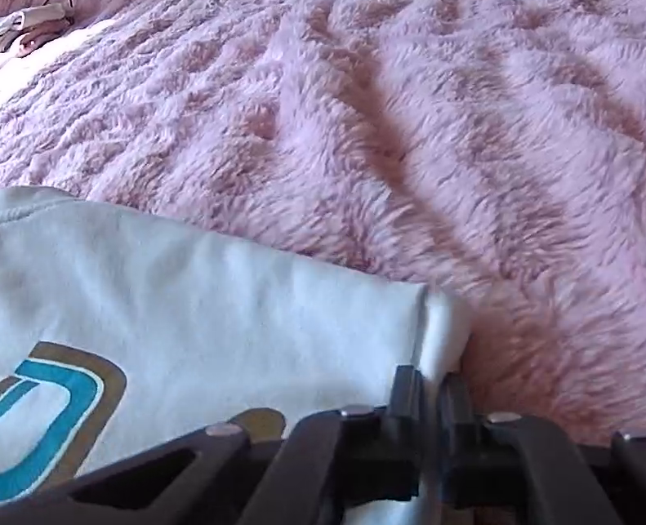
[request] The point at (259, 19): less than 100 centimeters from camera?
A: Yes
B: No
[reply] A: Yes
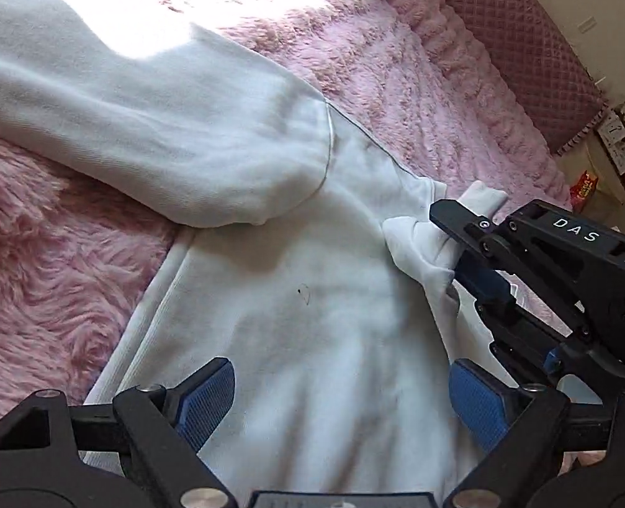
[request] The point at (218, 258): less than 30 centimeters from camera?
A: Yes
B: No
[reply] A: Yes
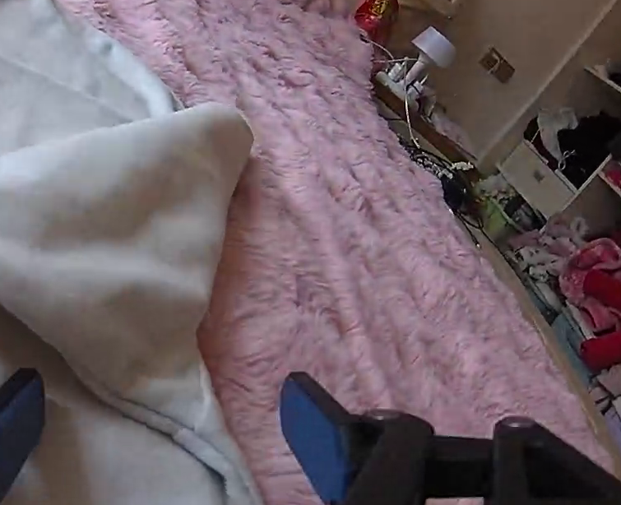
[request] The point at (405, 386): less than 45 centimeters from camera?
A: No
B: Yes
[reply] B: Yes
